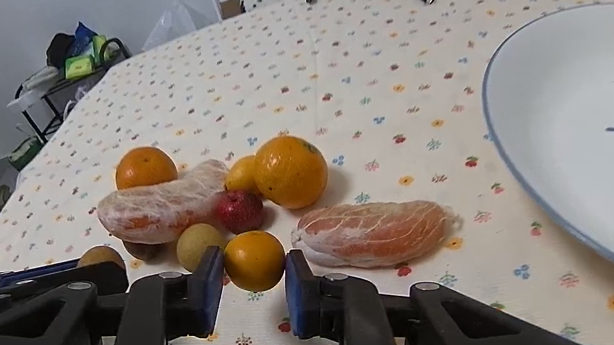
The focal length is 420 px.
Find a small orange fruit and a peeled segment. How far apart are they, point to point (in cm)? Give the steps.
Small orange fruit: at (143, 166), depth ≈ 26.1 cm
Peeled segment: at (146, 215), depth ≈ 21.0 cm
Offset across the image ≈ 2.8 cm
Depth offset = 26.1 − 21.0 = 5.1 cm
Straight-line distance = √(offset across the image² + depth offset²) = √(2.8² + 5.1²) = 5.8 cm
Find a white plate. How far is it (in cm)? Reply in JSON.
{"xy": [588, 92], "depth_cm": 18.4}
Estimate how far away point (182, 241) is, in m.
0.209
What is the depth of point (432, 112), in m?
0.240
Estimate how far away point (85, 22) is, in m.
1.841
